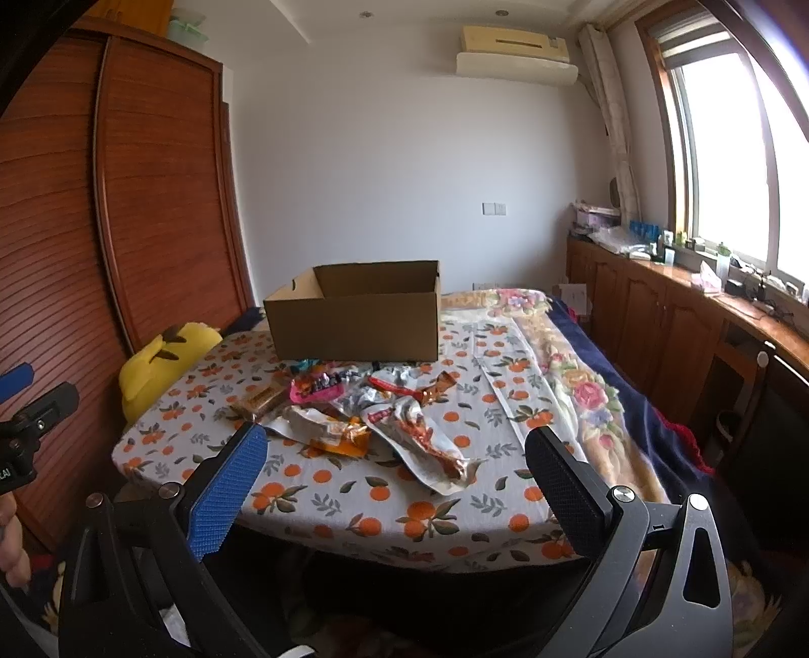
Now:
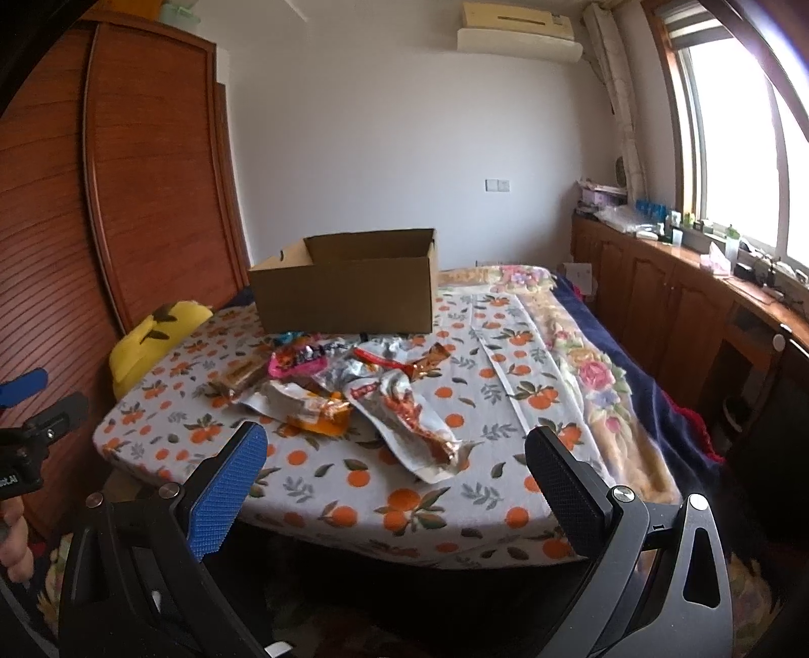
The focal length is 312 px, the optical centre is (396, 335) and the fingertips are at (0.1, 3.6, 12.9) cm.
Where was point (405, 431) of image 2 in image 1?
[420, 451]
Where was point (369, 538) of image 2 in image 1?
[391, 545]
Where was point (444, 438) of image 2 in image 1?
[454, 457]
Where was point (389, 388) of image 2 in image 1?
[403, 414]
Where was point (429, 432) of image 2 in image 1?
[440, 451]
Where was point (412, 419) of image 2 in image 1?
[425, 441]
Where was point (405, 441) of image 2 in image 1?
[420, 460]
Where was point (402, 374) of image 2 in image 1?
[413, 400]
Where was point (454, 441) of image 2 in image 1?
[463, 459]
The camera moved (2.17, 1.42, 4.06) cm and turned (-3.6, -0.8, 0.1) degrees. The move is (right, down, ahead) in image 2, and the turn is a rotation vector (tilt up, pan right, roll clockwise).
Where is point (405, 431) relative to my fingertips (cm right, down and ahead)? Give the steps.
Match in image 1: (420, 451)
Lens distortion: small
With the camera's turn undone = (420, 451) rotated by (3.6, 0.8, -0.1) degrees = (424, 429)
Disparity in x = 424 - 405 = 19 px
Pixels from centre = 424 - 396 = 28 px
Depth = (focal length · move right - pixels from centre · move ahead) / disparity = (312 · 2.17 - 28 · 4.06) / 19 = (677.04 - 113.68) / 19 = 563.36 / 19 = 29.7 cm
Right of the camera ≈ 0.9 cm
Down from the camera ≈ 9.4 cm
From the fingertips = (right, down, depth) - fingertips = (0.9, 9.4, 29.7) - (0.1, 3.6, 12.9) = (0.8, 5.8, 16.8) cm
Is that point where the fingertips would close? no
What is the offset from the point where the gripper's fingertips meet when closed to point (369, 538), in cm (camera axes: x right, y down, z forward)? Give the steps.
Match in image 1: (391, 545)
Lens distortion: too large to triangulate
Depth by eye ≈ 22.0 cm
Right of the camera ≈ -2.2 cm
Down from the camera ≈ 16.9 cm
From the fingertips = (right, down, depth) - fingertips = (-2.2, 16.9, 22.0) - (0.1, 3.6, 12.9) = (-2.3, 13.3, 9.1) cm
Is that point where the fingertips would close? no
